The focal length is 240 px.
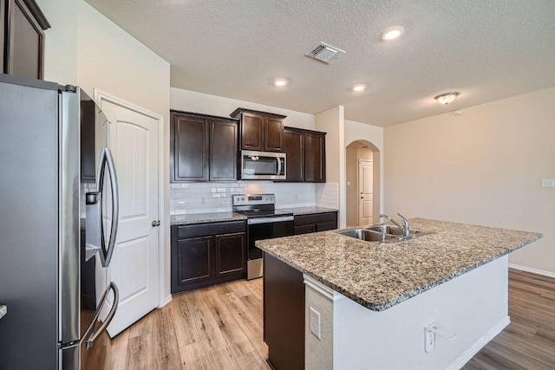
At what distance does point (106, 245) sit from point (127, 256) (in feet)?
3.06

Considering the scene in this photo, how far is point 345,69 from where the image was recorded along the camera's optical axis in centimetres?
271

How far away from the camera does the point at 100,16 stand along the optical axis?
1.86m

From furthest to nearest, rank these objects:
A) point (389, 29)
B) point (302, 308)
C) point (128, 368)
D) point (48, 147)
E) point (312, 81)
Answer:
point (312, 81) → point (389, 29) → point (128, 368) → point (302, 308) → point (48, 147)

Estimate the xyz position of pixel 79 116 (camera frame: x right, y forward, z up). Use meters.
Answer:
(-0.79, 0.94, 0.27)

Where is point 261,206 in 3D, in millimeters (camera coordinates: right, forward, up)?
(-260, 3834, -352)

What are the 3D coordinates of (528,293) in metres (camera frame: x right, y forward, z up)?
(2.95, 2.77, -1.27)

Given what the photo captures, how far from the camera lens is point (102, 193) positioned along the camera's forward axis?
129 centimetres

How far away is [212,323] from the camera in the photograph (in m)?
2.21

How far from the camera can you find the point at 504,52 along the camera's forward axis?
2.33 metres

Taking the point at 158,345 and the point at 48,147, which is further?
the point at 158,345

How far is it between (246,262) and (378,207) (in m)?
3.71

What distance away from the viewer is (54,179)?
35.1 inches

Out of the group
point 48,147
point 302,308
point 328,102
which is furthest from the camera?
point 328,102

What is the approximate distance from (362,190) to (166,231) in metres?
5.73

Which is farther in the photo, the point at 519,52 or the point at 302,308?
the point at 519,52

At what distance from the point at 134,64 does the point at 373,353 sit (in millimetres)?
2842

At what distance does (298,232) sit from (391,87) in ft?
8.03

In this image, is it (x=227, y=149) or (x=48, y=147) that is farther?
(x=227, y=149)

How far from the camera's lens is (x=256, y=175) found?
11.6 ft

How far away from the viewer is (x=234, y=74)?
2865mm

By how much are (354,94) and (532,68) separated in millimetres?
1924

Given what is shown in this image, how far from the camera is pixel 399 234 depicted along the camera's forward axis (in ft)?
7.20
